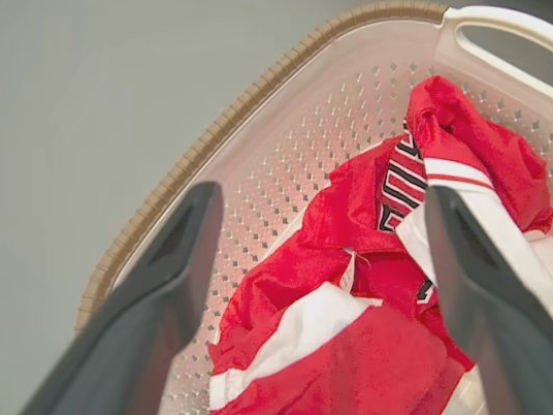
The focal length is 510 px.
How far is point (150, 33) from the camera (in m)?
0.52
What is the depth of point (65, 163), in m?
0.47
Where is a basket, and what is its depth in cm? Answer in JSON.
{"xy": [323, 105], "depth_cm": 34.6}
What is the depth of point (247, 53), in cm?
49.8
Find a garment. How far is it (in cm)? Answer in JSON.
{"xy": [342, 363], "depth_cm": 26.7}
